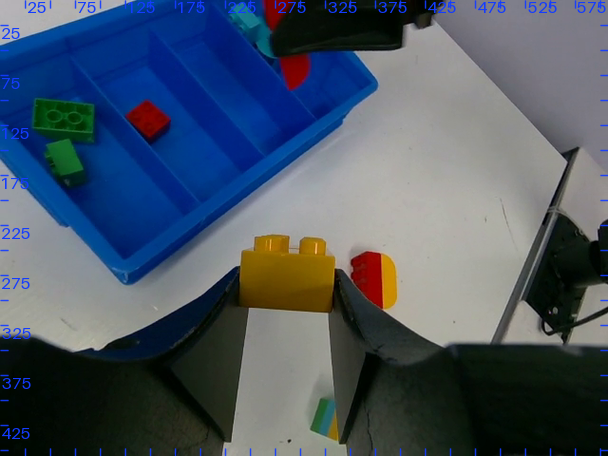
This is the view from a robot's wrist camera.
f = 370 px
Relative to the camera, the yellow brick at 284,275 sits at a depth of 12.2 cm.
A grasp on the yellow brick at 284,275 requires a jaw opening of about 3.1 cm.
